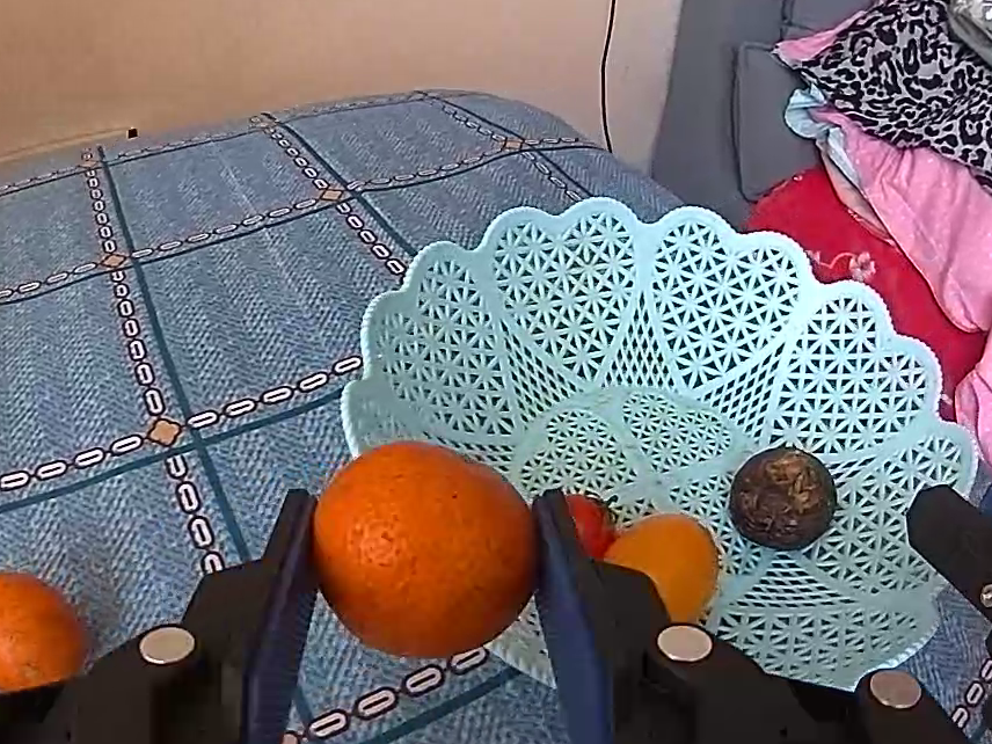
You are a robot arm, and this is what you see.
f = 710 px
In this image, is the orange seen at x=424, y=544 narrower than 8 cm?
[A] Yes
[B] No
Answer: [A]
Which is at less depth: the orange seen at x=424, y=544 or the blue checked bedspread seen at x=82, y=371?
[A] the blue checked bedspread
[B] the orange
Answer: [B]
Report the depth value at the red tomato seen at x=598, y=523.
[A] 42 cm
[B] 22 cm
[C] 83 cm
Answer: [B]
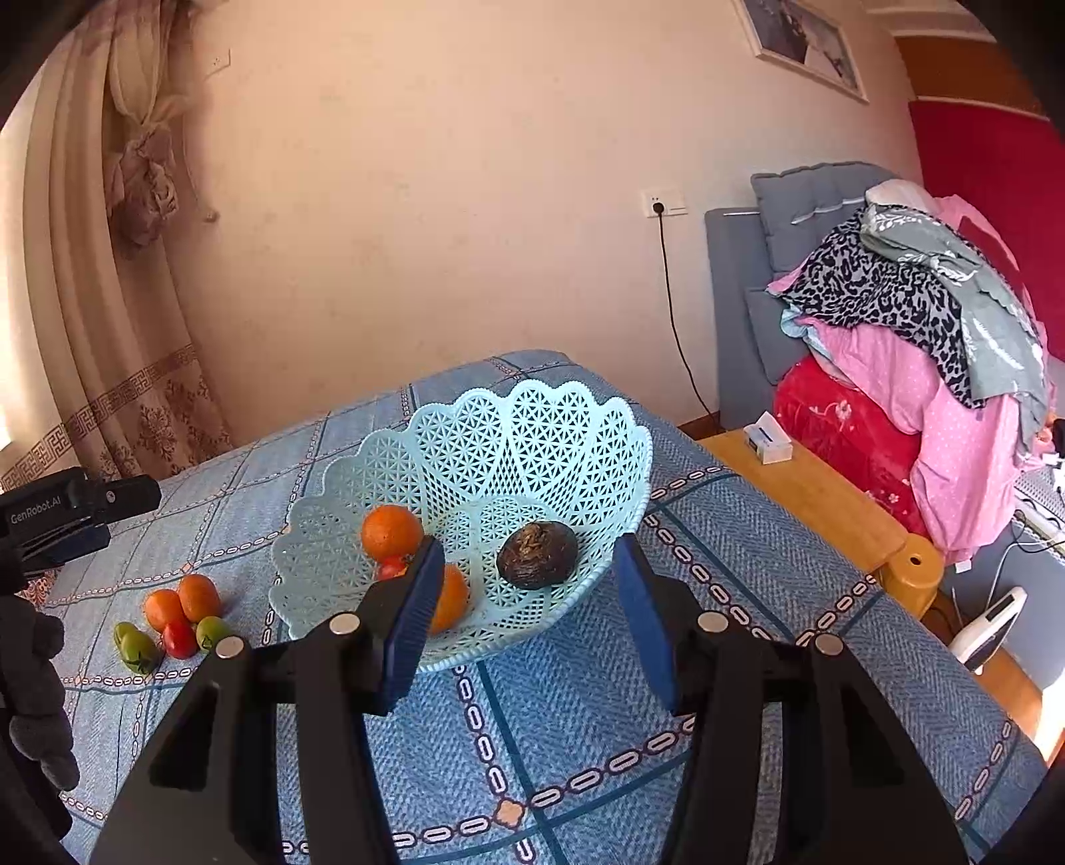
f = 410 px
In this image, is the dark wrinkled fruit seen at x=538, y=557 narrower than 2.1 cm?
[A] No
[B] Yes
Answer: [A]
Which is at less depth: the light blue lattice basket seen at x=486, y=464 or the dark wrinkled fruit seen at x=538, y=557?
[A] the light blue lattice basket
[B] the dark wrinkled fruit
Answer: [B]
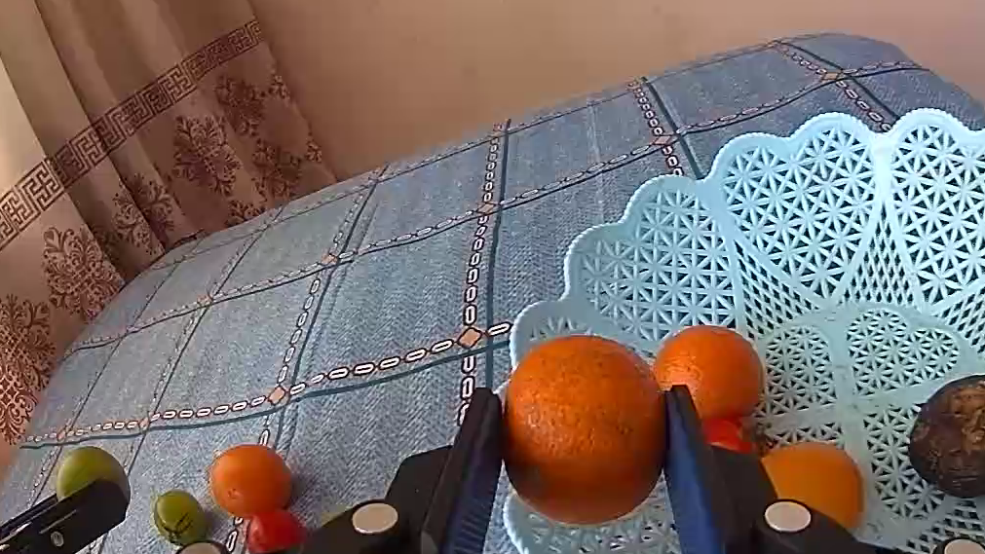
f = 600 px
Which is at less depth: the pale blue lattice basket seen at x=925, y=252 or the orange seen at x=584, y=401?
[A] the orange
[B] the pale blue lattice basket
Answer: [A]
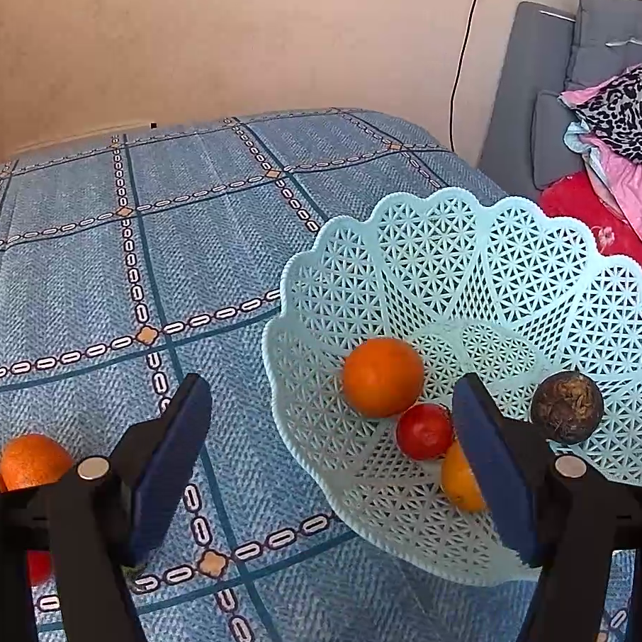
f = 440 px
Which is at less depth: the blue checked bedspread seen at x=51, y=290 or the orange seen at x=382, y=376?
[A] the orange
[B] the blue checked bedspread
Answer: [A]
